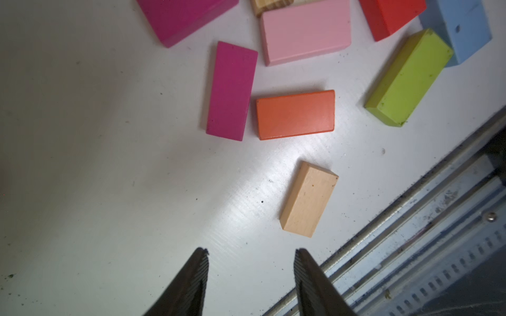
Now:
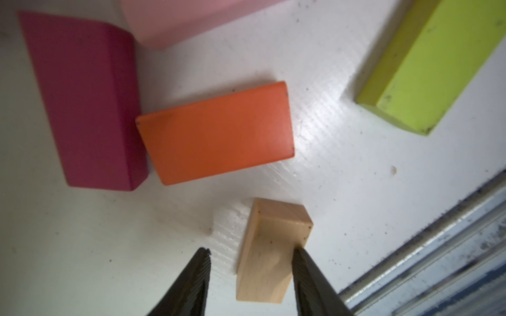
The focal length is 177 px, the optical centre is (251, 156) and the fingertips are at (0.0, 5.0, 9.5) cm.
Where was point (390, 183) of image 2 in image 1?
[381, 159]
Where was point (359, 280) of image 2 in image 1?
[360, 233]
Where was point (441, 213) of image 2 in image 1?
[411, 184]
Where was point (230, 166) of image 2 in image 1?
[299, 132]
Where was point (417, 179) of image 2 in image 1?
[396, 158]
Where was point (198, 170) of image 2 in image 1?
[281, 133]
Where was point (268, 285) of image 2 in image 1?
[305, 219]
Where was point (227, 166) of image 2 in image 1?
[297, 132]
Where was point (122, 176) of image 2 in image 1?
[239, 131]
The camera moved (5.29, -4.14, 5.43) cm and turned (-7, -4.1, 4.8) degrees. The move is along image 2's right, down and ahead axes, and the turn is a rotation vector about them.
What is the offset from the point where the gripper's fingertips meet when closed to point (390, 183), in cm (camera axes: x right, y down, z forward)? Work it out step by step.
Match in image 1: (381, 159)
Lens distortion: small
Without the rotation = (381, 159) rotated by (7, 4.1, -4.8) degrees = (402, 125)
Disparity in y = 125 - 183 = -58 px
Pixels from centre = 125 - 156 = -31 px
Depth = (focal length × move down - pixels from centre × move ahead) / disparity = (177 × (-4.14) - (-31) × 5.43) / (-58) = (-732.78 - (-168.33)) / (-58) = -564.45 / (-58) = 9.7 cm
Right of the camera = (x - centre x) × depth / focal length = (390 - 251) × 9.7 / 177 = 7.6 cm
Down from the camera = (y - centre y) × depth / focal length = (183 - 156) × 9.7 / 177 = 1.5 cm
Offset = (right, down, depth) - fingertips = (7.6, 1.5, 9.7) - (0.0, 5.0, 9.5) = (7.6, -3.5, 0.2) cm
Between the fingers? no
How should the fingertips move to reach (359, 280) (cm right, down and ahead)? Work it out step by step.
Match in image 1: (360, 233)
Lens distortion: small
Without the rotation = (360, 233) rotated by (7, 4.1, -4.8) degrees = (378, 202)
Disparity in y = 202 - 280 = -78 px
Pixels from centre = 202 - 156 = 46 px
Depth = (focal length × move down - pixels from centre × move ahead) / disparity = (177 × (-4.14) - 46 × 5.43) / (-78) = (-732.78 - 249.78) / (-78) = -982.56 / (-78) = 12.6 cm
Right of the camera ≈ 7.7 cm
Down from the camera ≈ 8.3 cm
Offset = (right, down, depth) - fingertips = (7.7, 8.3, 12.6) - (0.0, 5.0, 9.5) = (7.7, 3.3, 3.1) cm
Between the fingers? no
